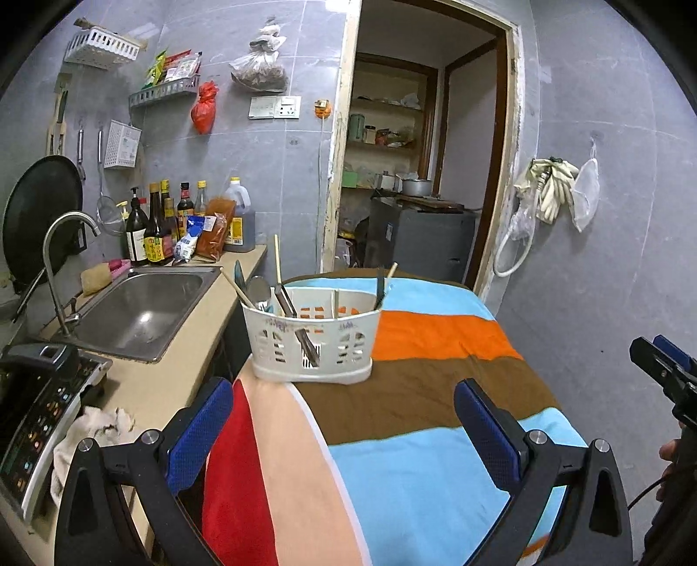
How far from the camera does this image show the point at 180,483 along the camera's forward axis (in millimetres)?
57

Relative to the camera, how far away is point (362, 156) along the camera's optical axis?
1.982 meters

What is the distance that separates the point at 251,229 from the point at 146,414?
69.0cm

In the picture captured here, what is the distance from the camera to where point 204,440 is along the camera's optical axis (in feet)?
0.259

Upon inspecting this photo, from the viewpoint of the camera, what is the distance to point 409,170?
6.763 ft

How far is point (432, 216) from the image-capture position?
1.299 meters

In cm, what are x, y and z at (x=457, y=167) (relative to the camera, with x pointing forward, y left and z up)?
(154.7, -77.4, 92.7)

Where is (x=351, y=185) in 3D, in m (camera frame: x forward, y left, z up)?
(1.897, -0.057, 0.892)

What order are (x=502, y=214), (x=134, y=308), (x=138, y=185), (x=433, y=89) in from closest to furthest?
(x=134, y=308), (x=138, y=185), (x=502, y=214), (x=433, y=89)

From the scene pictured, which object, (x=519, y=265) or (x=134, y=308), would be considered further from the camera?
(x=519, y=265)

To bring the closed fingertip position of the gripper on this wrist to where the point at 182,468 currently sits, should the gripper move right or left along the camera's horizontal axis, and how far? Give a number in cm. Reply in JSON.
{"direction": "left", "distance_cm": 5.1}

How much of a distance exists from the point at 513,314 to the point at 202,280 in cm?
121.3

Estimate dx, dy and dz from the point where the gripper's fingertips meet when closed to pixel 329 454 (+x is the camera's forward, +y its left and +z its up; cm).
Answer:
(14.4, 1.7, -13.9)

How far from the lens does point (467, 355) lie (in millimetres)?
459

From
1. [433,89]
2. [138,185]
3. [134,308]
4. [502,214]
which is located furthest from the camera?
[433,89]

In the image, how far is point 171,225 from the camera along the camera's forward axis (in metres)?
0.741

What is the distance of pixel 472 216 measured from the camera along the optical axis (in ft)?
4.405

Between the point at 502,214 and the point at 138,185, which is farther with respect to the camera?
the point at 502,214

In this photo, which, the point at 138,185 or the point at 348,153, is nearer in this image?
the point at 138,185

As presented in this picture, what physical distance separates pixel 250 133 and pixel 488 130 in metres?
1.268

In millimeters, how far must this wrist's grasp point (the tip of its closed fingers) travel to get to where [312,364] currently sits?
242

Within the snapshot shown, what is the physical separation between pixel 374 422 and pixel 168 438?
30.0 cm

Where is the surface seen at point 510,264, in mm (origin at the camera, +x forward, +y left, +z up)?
(1005, -727, 171)

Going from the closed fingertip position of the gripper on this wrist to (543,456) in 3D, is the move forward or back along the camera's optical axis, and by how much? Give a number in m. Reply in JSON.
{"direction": "back", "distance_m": 0.078}

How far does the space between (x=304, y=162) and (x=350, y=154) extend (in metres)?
1.386

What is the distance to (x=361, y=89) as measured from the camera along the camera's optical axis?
1.678 meters

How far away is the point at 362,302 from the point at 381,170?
2030 millimetres
